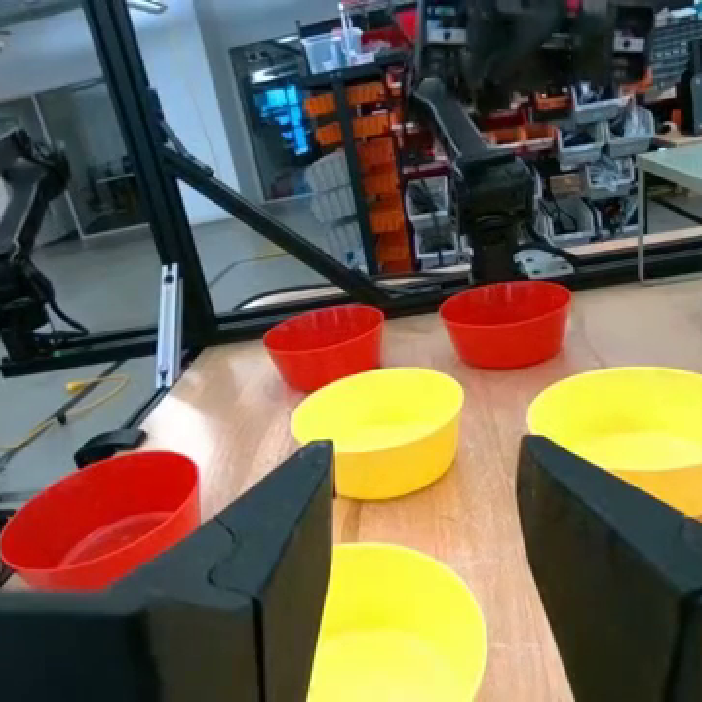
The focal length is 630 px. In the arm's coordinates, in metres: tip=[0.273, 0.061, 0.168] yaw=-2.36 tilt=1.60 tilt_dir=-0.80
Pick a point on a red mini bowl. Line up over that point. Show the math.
Red mini bowl: at (523, 330)
Spot straight below the gripper: below the picture
Offset right in the picture ≈ 0.102 m
Offset up in the picture ≈ 0.406 m
Picture right, in the arm's axes = (cos(yaw), sin(yaw)) = (cos(-2.36), sin(-2.36)) = (-0.710, -0.704)
Picture up, in the arm's axes = (-sin(yaw), cos(yaw)) = (0.704, -0.710)
Move = offset right · picture right + offset up · picture up = 0.102 · (-0.710, -0.704) + 0.406 · (0.704, -0.710) = (0.213, -0.360) m
Goal = tip + move = (0.273, 0.061) + (0.213, -0.360) = (0.486, -0.299) m
Distance to move = √(0.213² + (-0.360)²) = 0.418 m
Lined up to begin with (within 0.02 m)? 0.418 ≥ 0.02, so no
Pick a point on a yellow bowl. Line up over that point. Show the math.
Yellow bowl: at (658, 422)
Spot straight below the gripper: below the picture
Offset right in the picture ≈ 0.151 m
Offset up in the picture ≈ 0.270 m
Picture right, in the arm's axes = (cos(yaw), sin(yaw)) = (cos(-2.36), sin(-2.36)) = (-0.710, -0.704)
Picture up, in the arm's axes = (-sin(yaw), cos(yaw)) = (0.704, -0.710)
Move = offset right · picture right + offset up · picture up = 0.151 · (-0.710, -0.704) + 0.270 · (0.704, -0.710) = (0.083, -0.298) m
Goal = tip + move = (0.273, 0.061) + (0.083, -0.298) = (0.356, -0.237) m
Distance to move = √(0.083² + (-0.298)²) = 0.309 m
Lined up to begin with (within 0.02 m)? 0.309 ≥ 0.02, so no
